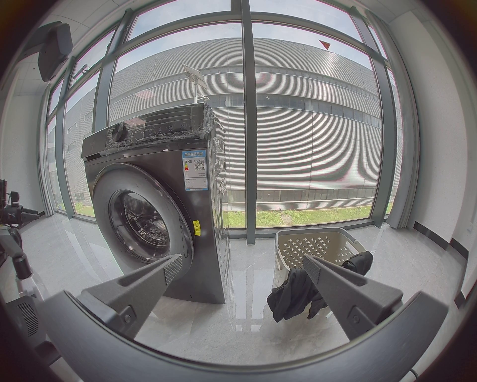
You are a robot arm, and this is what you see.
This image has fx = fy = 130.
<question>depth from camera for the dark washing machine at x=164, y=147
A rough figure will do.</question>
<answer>31 cm</answer>
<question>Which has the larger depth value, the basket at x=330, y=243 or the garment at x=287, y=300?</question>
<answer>The basket</answer>
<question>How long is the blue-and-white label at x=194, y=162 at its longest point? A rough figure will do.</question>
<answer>11 cm</answer>
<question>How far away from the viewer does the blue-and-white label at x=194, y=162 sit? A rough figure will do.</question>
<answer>33 cm</answer>
